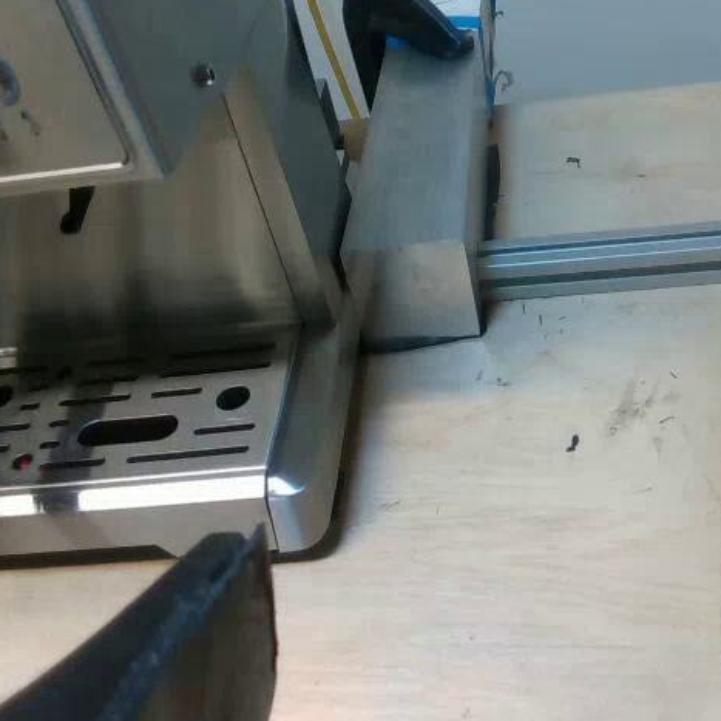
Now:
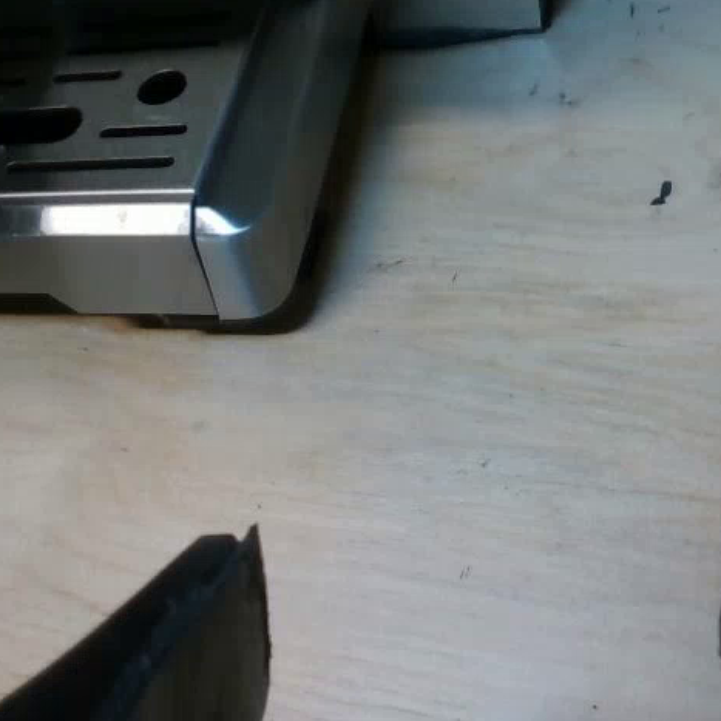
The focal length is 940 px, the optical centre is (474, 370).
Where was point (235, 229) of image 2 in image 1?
[295, 490]
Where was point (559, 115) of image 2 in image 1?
[498, 393]
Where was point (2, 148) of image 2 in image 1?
[121, 446]
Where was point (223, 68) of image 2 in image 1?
[274, 381]
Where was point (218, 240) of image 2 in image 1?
[283, 498]
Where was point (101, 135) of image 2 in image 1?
[194, 433]
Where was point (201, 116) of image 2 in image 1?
[264, 416]
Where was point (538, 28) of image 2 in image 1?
[477, 334]
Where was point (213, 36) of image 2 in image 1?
[264, 360]
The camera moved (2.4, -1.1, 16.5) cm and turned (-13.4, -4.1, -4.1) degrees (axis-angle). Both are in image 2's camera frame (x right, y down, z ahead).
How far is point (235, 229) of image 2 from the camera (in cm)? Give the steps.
In image 1: (295, 490)
Lens distortion: small
With the camera's turn undone = (295, 490) rotated by (13.4, 4.1, 4.1) degrees = (364, 259)
Parallax in x = 364 - 235 = 129 px
Pixels from centre = 364 - 474 = -110 px
Depth = (focal length * move right - pixels from centre * move ahead) / parallax = (940 * 2.4 - (-110) * 16.5) / 129 = (2256 - (-1815)) / 129 = 4071 / 129 = 31.6 cm
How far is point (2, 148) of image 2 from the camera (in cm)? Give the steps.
In image 1: (121, 446)
Lens distortion: small
With the camera's turn undone = (121, 446) rotated by (13.4, 4.1, 4.1) degrees = (196, 203)
Parallax in x = 196 - 2 = 194 px
Pixels from centre = 196 - 474 = -278 px
Depth = (focal length * move right - pixels from centre * move ahead) / parallax = (940 * 2.4 - (-278) * 16.5) / 194 = (2256 - (-4587)) / 194 = 6843 / 194 = 35.3 cm
